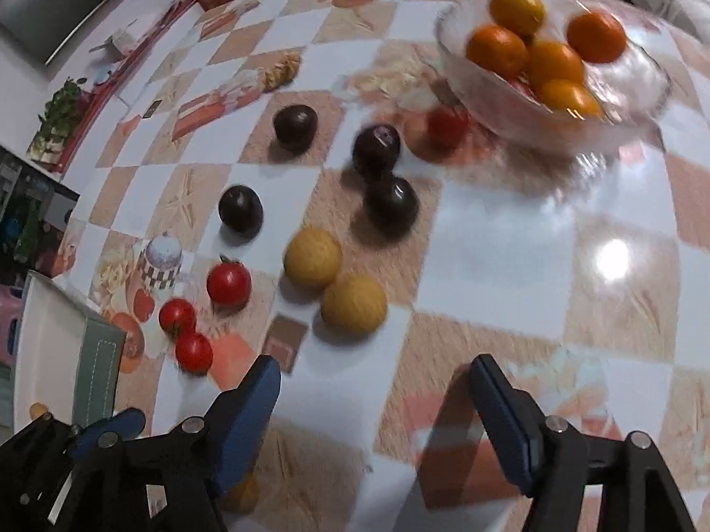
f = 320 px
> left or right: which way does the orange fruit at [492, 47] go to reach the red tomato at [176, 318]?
Left
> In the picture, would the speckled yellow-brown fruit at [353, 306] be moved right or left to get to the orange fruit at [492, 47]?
Right
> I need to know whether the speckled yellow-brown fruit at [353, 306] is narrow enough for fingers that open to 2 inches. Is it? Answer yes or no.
Yes
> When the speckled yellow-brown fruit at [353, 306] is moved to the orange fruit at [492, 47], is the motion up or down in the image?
Up
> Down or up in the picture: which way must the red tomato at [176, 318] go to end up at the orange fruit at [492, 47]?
Up
